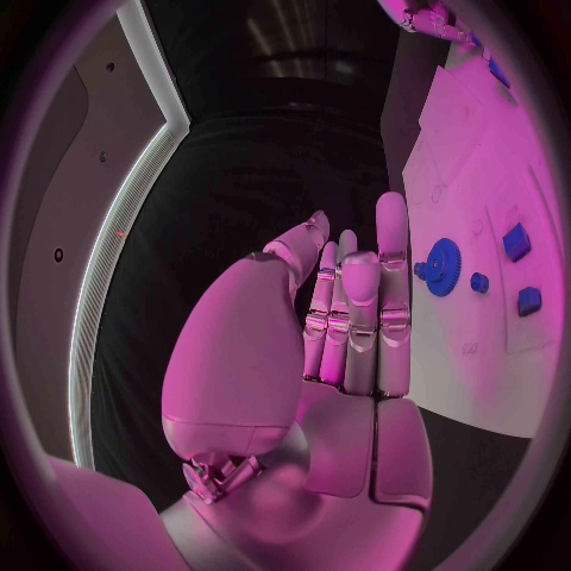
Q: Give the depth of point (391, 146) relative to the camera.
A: 34.4 cm
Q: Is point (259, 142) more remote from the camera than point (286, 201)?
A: yes
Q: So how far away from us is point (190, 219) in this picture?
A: 83.0 cm
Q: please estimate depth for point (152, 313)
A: 69.5 cm
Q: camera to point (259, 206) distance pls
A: 77.0 cm
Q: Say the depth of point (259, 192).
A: 79.9 cm
